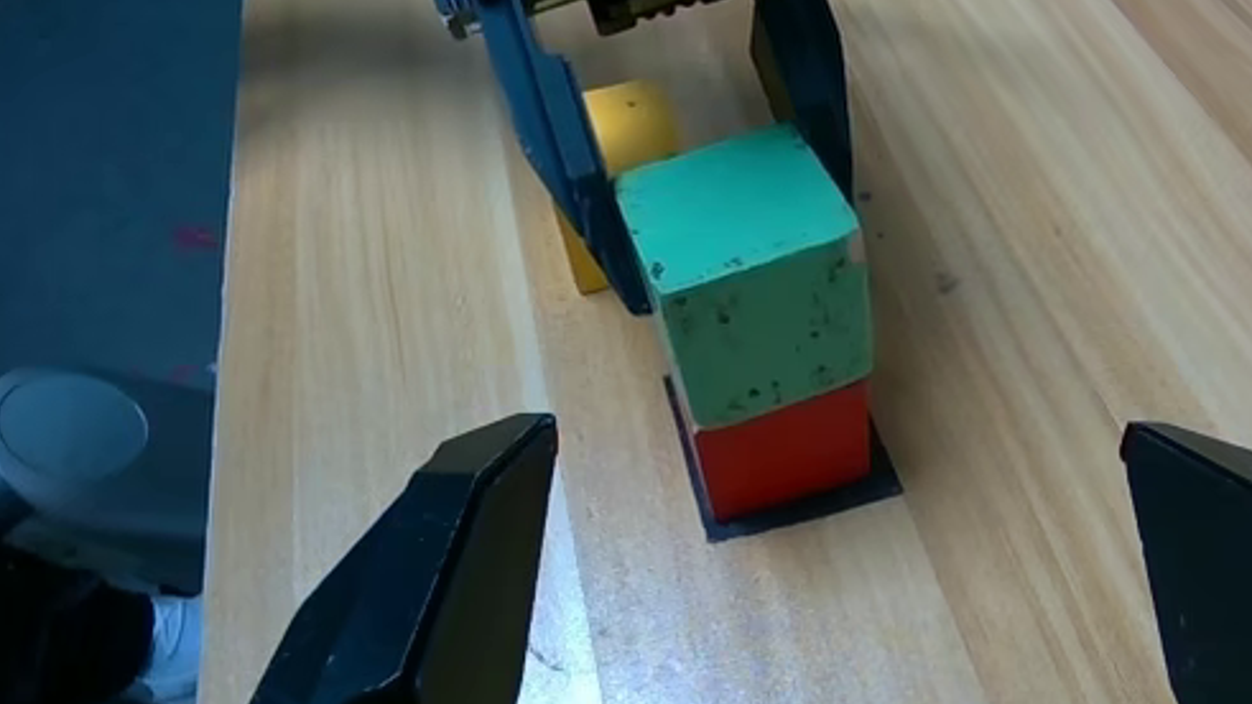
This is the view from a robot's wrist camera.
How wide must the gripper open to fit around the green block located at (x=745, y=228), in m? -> 0.041 metres
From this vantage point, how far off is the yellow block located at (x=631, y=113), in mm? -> 280 millimetres
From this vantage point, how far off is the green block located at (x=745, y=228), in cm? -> 19.4 centimetres
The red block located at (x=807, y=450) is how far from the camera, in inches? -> 9.1 inches
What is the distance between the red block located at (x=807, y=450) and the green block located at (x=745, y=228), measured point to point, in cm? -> 6.0 centimetres
